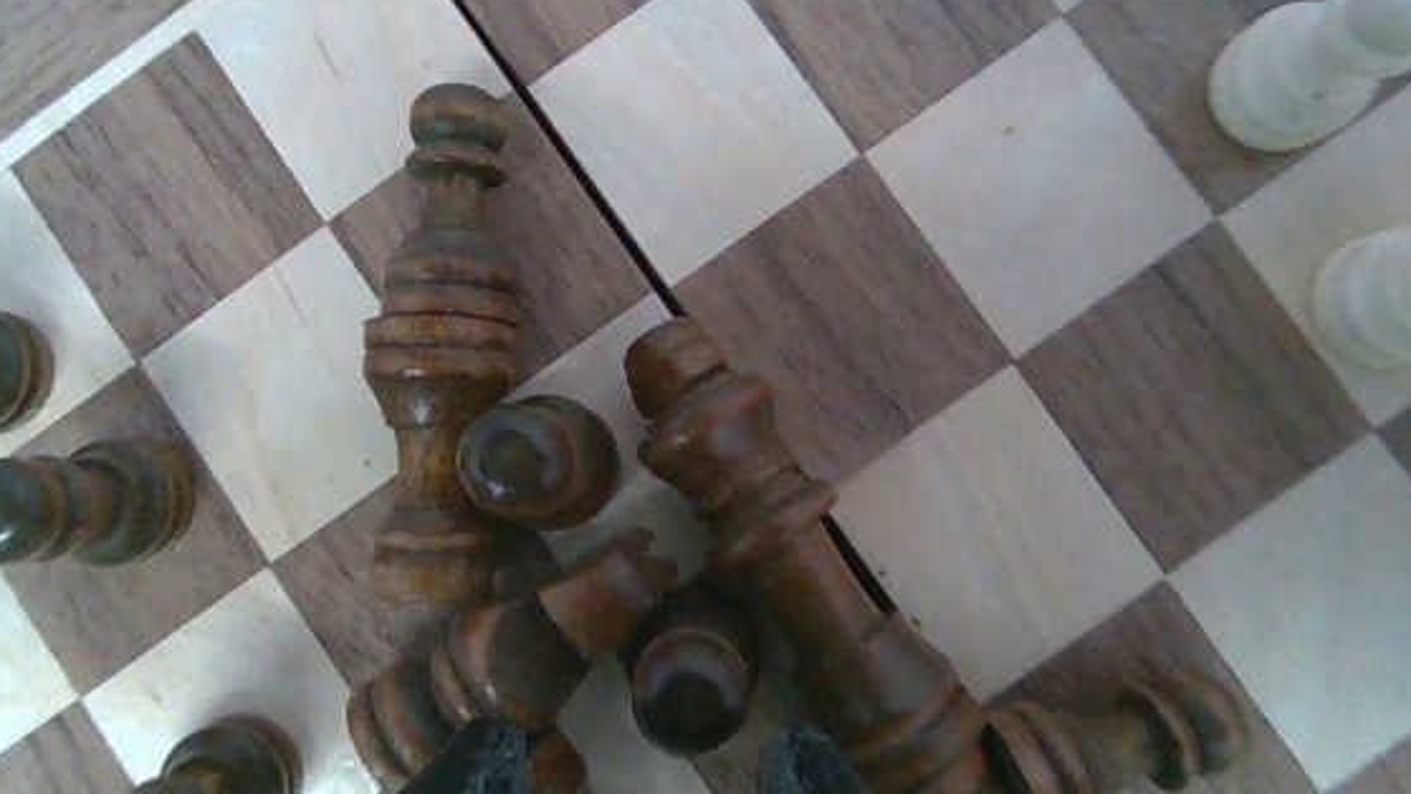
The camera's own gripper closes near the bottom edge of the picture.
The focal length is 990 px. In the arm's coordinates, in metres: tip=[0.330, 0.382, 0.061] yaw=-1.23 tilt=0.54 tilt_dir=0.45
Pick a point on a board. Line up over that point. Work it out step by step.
Board: at (939, 152)
Going straight down, the gripper lands at: (651, 762)
Gap right in the image ≈ 0.033 m
Gap up in the image ≈ 0.066 m
Image right, in the arm's axes = (cos(yaw), sin(yaw)) = (cos(-1.23), sin(-1.23)) = (0.334, -0.942)
Image up, in the arm's axes = (-sin(yaw), cos(yaw)) = (0.942, 0.334)
Move = gap right × image right + gap up × image up = 0.033 × (0.334, -0.942) + 0.066 × (0.942, 0.334) = (0.073, -0.009) m
New position = tip + move = (0.330, 0.382) + (0.073, -0.009) = (0.403, 0.373) m
Length of the move = √(0.073² + (-0.009)²) = 0.074 m
Already lined up (within 0.02 m)? 0.074 ≥ 0.02, so no
